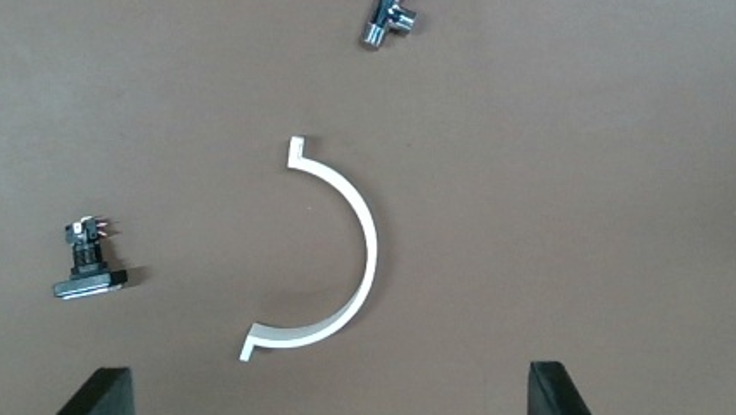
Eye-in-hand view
need to line the fingers up with the white curved strip, which way, left or right? -> Left
How far is the white curved strip from where the picture was taken in m? -> 0.570m
